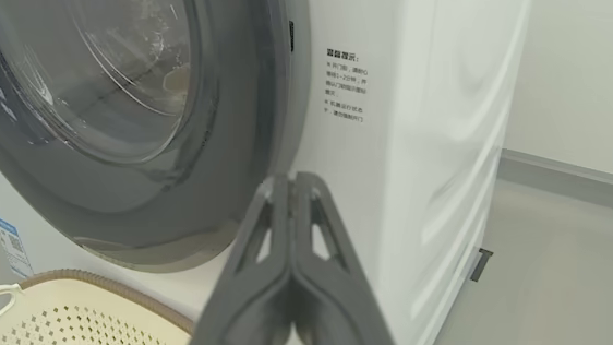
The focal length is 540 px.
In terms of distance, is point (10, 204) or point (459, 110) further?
point (10, 204)

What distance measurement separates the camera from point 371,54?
0.31 meters

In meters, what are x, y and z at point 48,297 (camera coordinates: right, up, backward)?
(-0.302, -0.145, -0.641)

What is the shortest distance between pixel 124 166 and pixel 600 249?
0.77 m

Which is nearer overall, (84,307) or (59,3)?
(59,3)

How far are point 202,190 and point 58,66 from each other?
0.846ft

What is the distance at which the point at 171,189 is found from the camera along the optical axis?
42.8cm

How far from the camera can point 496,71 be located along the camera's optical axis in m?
0.52

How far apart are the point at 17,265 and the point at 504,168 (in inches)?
33.37

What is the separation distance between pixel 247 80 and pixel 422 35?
0.11 metres

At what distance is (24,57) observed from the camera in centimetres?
53.7

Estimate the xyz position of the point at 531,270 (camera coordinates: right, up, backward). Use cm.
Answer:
(34.6, -14.7, -84.7)

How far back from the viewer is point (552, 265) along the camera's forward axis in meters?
0.86

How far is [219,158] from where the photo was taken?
372mm

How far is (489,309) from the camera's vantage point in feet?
2.57

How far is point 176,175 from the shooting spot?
419 mm

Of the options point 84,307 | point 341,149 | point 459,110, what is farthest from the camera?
point 84,307

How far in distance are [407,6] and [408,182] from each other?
0.456 ft

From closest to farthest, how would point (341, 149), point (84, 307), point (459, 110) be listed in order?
point (341, 149) → point (459, 110) → point (84, 307)

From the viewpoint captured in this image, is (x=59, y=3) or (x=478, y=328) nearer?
(x=59, y=3)

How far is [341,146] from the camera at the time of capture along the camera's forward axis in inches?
13.93

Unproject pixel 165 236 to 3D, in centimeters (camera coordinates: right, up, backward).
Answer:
(-11.6, -5.1, -44.9)

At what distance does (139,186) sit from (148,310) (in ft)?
0.64
